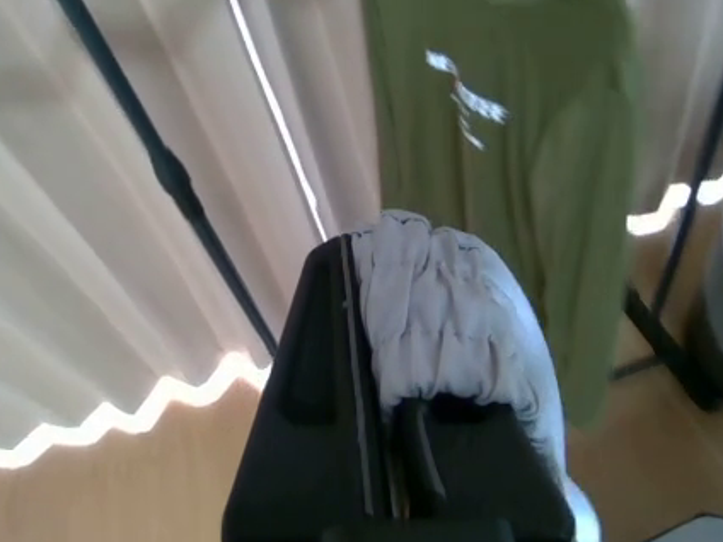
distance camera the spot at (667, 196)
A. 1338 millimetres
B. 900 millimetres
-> A. 1338 millimetres
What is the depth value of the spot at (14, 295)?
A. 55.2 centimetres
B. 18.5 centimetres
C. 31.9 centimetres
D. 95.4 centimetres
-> D. 95.4 centimetres
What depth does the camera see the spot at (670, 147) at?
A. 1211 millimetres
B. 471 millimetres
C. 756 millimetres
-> A. 1211 millimetres
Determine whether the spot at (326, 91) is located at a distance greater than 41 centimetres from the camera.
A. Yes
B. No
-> A. Yes
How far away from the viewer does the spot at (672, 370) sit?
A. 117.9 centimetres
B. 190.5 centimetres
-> A. 117.9 centimetres
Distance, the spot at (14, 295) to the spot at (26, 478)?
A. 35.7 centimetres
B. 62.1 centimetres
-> B. 62.1 centimetres
